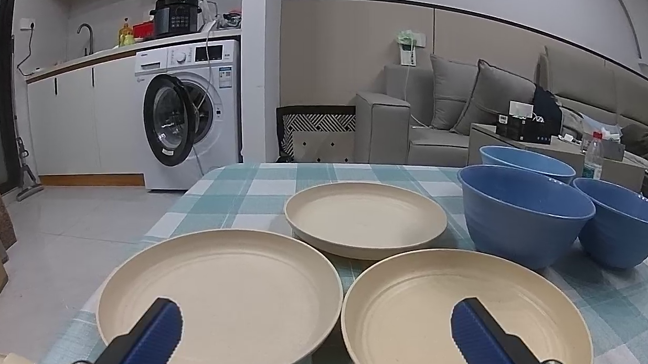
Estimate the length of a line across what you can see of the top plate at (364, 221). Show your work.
True size: about 19.0 cm
Edge pixels: (286, 218), (446, 224)
Apparent size = sqrt((446 - 286)^2 + (224 - 218)^2) = 160 px
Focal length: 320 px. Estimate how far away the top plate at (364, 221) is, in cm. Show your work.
Distance from the camera = focal length * true size / apparent size = 320 * 19.0 / 160 = 38.0 cm
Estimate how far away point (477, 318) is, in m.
0.092
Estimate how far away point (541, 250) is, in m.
0.251
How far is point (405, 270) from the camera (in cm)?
27.7
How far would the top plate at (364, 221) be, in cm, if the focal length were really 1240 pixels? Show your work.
Distance from the camera = focal length * true size / apparent size = 1240 * 19.0 / 160 = 147.2 cm
